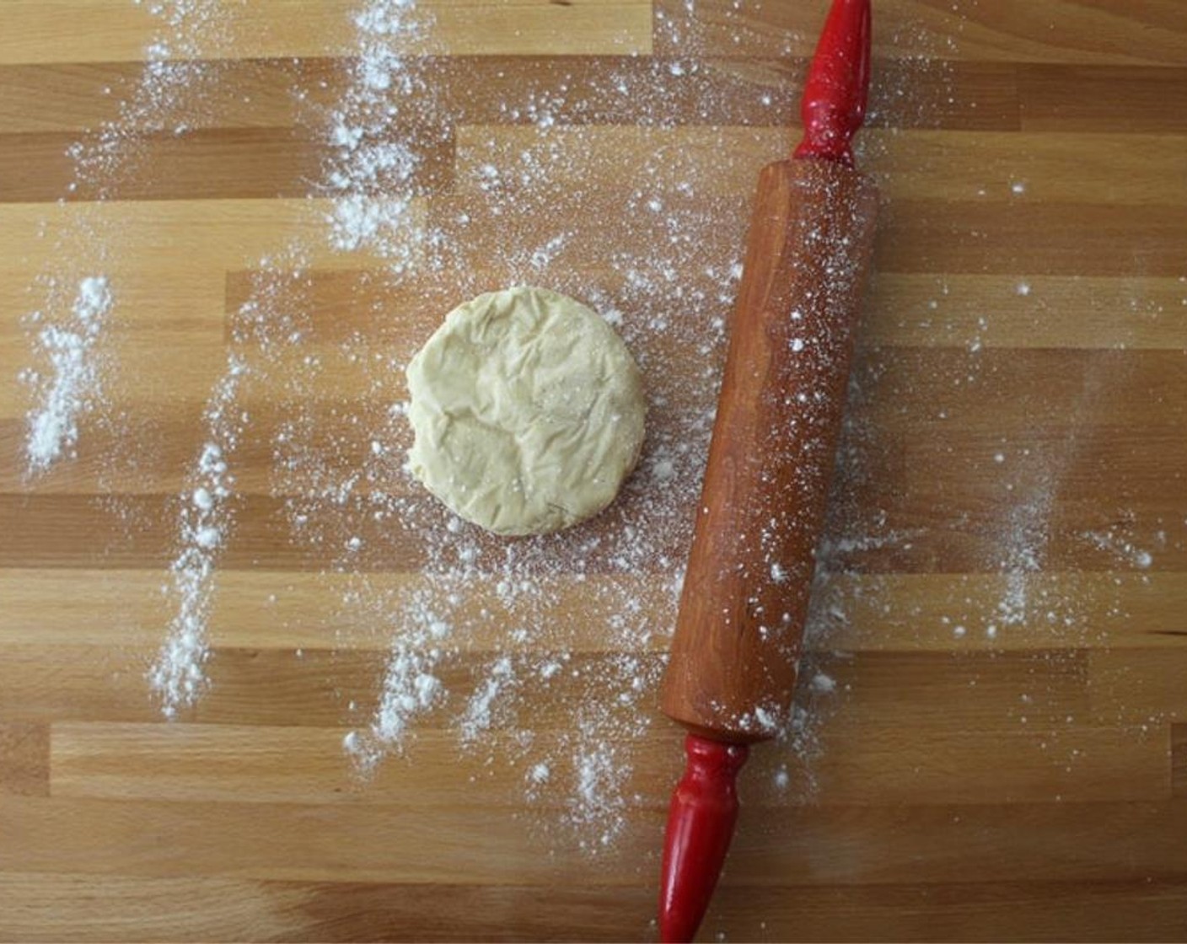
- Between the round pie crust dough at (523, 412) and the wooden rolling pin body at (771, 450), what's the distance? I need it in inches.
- 5 inches.
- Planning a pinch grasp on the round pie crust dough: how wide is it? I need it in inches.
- 4 inches.
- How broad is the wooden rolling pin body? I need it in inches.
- 2 inches.
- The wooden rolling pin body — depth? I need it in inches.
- 29 inches.
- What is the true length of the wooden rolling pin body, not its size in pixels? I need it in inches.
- 10 inches.
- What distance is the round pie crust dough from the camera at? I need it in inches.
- 30 inches.
